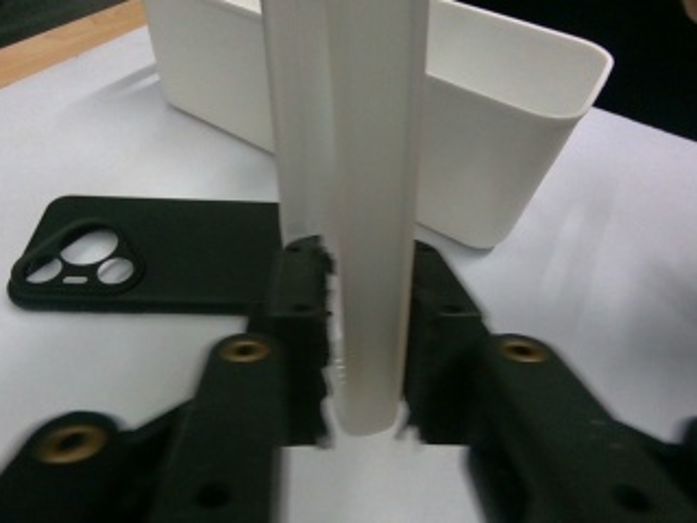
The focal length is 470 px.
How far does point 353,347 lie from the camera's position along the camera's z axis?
8.1 cm

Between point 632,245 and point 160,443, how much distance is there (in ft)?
1.051

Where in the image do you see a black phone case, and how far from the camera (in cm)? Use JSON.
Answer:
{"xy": [144, 256], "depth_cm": 23.6}

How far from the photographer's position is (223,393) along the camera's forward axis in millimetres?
63

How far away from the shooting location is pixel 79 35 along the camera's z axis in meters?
0.441

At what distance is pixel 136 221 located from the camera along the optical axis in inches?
9.89

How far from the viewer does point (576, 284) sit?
0.914ft

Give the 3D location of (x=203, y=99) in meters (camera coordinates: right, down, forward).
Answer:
(-0.099, -0.111, 0.316)

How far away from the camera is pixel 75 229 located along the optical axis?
0.240m

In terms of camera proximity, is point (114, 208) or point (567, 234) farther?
point (567, 234)

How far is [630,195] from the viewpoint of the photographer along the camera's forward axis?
346 millimetres

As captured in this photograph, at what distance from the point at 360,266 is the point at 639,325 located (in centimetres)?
24.7

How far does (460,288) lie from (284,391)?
39mm

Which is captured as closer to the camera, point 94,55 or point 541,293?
point 541,293

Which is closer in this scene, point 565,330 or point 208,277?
point 208,277

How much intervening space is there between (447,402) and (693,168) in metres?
0.395

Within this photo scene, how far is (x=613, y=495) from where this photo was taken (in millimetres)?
50

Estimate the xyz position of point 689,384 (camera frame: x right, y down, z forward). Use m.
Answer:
(0.166, 0.060, 0.243)
